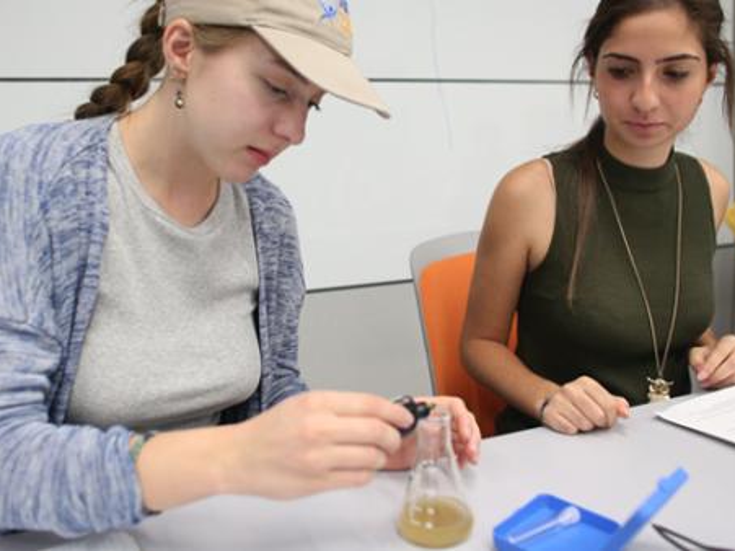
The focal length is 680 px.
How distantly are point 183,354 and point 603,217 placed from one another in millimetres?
893

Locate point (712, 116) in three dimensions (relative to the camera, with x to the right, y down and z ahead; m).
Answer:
(1.35, -0.62, 2.67)

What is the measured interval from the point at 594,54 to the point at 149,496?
1.18 metres

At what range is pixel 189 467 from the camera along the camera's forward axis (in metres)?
0.62

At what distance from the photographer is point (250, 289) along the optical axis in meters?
1.02

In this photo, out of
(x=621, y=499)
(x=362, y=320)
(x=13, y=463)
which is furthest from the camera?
(x=362, y=320)

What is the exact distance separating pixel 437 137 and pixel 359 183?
1.04 ft

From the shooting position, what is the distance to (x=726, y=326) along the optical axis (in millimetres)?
2854

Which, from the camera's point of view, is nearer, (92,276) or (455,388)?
(92,276)

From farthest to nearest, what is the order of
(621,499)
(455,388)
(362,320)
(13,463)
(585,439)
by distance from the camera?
(362,320)
(455,388)
(585,439)
(621,499)
(13,463)

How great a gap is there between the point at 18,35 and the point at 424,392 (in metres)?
1.56

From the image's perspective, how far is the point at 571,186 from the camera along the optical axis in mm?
1376

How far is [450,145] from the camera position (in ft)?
7.23

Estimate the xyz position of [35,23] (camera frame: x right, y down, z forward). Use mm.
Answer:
(-806, -610, 1633)

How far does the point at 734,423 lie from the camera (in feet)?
3.18

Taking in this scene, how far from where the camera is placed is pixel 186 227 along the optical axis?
3.06 feet

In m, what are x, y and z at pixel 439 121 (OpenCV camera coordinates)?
(0.23, -0.49, 2.17)

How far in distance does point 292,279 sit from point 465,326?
1.39 feet

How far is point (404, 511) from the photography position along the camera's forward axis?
706 mm

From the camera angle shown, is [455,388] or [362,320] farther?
[362,320]

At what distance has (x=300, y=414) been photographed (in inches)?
23.9

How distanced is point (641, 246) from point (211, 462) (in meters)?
1.05

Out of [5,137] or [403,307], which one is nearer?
[5,137]
